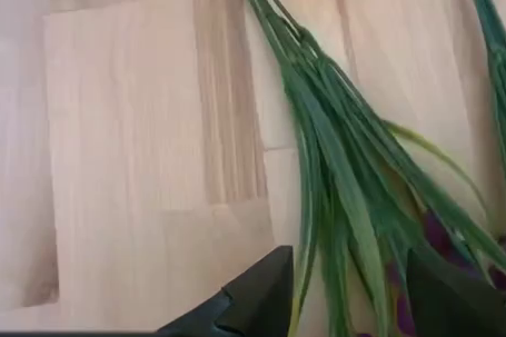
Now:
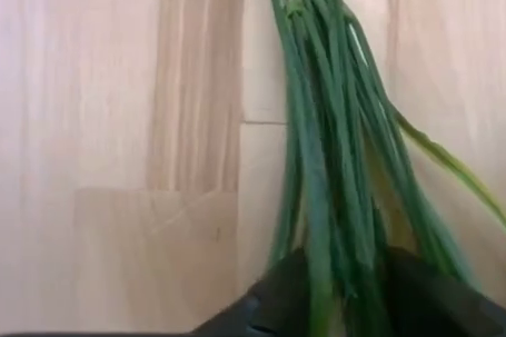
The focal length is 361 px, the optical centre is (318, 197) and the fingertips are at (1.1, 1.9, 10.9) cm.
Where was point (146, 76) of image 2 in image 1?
[197, 130]
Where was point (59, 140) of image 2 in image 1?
[148, 182]
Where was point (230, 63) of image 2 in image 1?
[249, 112]
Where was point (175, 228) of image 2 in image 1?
[230, 227]
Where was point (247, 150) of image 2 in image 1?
[269, 168]
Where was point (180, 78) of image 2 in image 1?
[219, 128]
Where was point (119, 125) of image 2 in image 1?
[184, 166]
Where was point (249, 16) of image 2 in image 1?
[257, 76]
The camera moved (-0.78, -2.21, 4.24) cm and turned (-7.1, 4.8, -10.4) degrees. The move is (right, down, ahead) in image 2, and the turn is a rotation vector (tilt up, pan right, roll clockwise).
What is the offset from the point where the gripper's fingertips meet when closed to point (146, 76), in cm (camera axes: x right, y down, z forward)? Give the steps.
Same point in image 1: (197, 130)
Lens distortion: small
Corrected for the turn = (197, 130) rotated by (7.1, -4.8, 10.4) degrees = (177, 54)
Parallax in x = 177 - 146 = 31 px
Pixels from centre = 177 - 318 = -141 px
Depth = (focal length * move right - pixels from centre * move ahead) / parallax = (361 * (-0.78) - (-141) * 4.24) / 31 = (-281.58 - (-597.84)) / 31 = 316.26 / 31 = 10.2 cm
Right of the camera = (x - centre x) * depth / focal length = (146 - 318) * 10.2 / 361 = -4.9 cm
Down from the camera = (y - centre y) * depth / focal length = (76 - 197) * 10.2 / 361 = -3.4 cm
From the fingertips = (right, down, depth) - fingertips = (-4.9, -3.4, 10.2) - (1.1, 1.9, 10.9) = (-6.0, -5.3, -0.7) cm
Is that point where the fingertips would close? no
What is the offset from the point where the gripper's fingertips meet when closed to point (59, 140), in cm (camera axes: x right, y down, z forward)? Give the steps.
Same point in image 1: (148, 182)
Lens distortion: small
Corrected for the turn = (148, 182) rotated by (7.1, -4.8, 10.4) degrees = (116, 100)
Parallax in x = 116 - 59 = 57 px
Pixels from centre = 116 - 318 = -202 px
Depth = (focal length * move right - pixels from centre * move ahead) / parallax = (361 * (-0.78) - (-202) * 4.24) / 57 = (-281.58 - (-856.48)) / 57 = 574.9 / 57 = 10.1 cm
Right of the camera: about -7.4 cm
Down from the camera: about -1.6 cm
From the fingertips = (right, down, depth) - fingertips = (-7.4, -1.6, 10.1) - (1.1, 1.9, 10.9) = (-8.5, -3.5, -0.8) cm
Is that point where the fingertips would close? no
